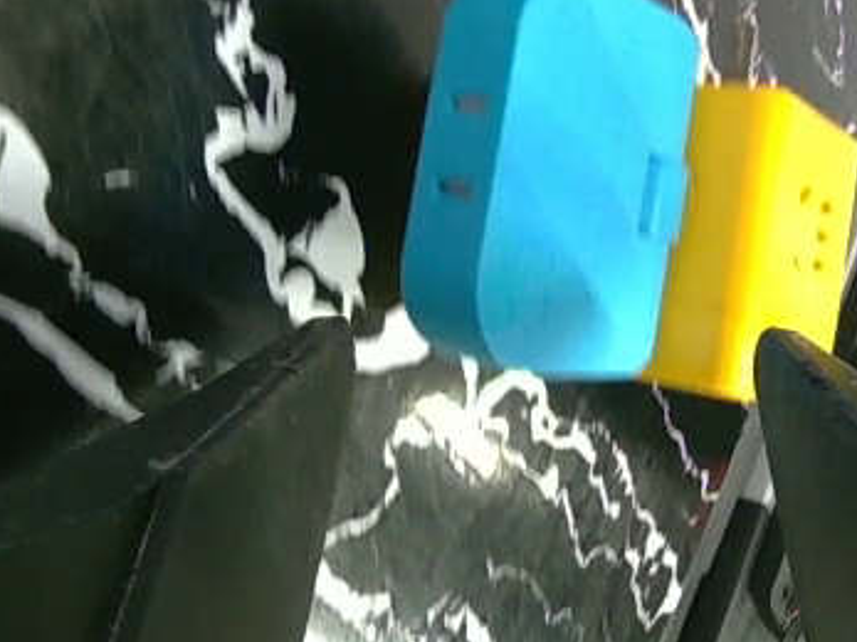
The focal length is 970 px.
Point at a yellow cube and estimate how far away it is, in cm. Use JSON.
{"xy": [774, 174], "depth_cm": 18.2}
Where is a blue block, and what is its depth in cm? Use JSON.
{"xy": [549, 174], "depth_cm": 14.6}
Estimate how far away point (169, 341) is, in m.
0.142
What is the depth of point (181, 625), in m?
0.083
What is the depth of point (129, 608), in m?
0.074
